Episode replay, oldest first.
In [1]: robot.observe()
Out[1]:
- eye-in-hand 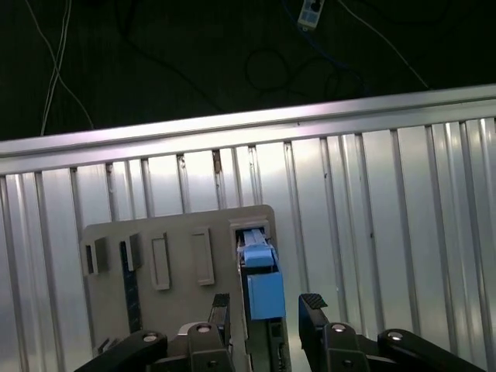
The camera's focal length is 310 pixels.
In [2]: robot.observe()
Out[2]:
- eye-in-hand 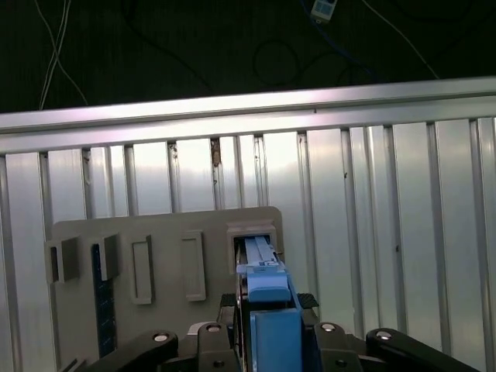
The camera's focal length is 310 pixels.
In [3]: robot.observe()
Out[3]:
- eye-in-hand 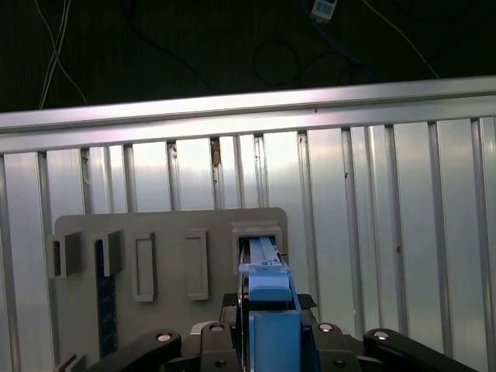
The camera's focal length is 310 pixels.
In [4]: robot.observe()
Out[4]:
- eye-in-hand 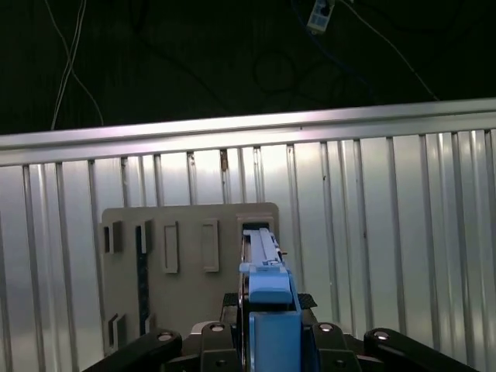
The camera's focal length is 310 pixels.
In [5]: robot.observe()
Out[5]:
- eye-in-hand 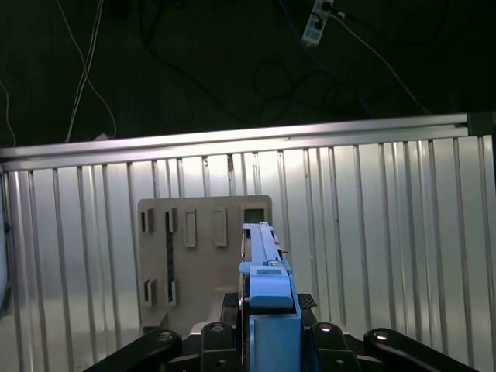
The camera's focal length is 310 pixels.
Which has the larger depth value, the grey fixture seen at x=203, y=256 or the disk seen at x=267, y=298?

grey fixture

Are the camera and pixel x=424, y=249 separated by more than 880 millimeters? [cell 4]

No.

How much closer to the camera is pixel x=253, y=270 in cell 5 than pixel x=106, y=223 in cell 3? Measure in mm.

135

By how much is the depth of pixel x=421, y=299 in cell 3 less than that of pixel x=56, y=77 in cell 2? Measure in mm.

841

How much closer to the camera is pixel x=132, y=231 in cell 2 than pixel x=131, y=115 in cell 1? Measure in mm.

905

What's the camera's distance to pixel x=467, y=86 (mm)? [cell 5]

1327

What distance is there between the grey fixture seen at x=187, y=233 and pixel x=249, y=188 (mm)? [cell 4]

90

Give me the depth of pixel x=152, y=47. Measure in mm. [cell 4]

1202

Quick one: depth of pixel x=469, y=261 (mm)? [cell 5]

482

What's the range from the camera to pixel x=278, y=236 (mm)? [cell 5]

486

